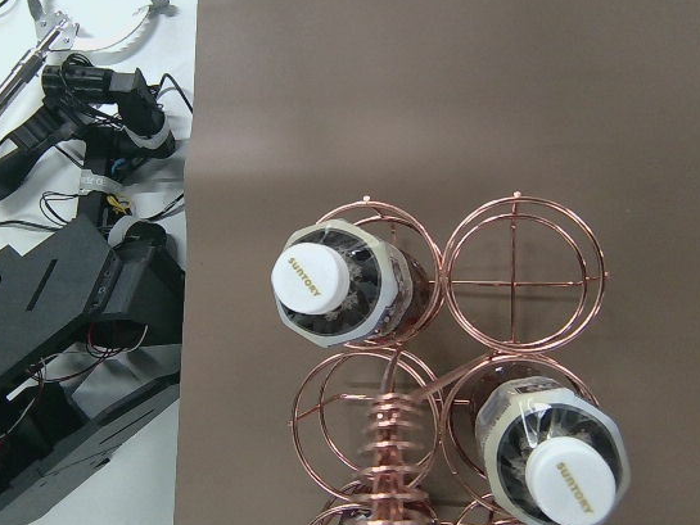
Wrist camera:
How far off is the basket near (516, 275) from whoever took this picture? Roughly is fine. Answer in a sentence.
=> I'd estimate 46 centimetres.
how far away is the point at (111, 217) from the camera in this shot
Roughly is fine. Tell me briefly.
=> Maybe 60 centimetres.
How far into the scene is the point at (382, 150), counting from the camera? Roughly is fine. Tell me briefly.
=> Around 48 centimetres.
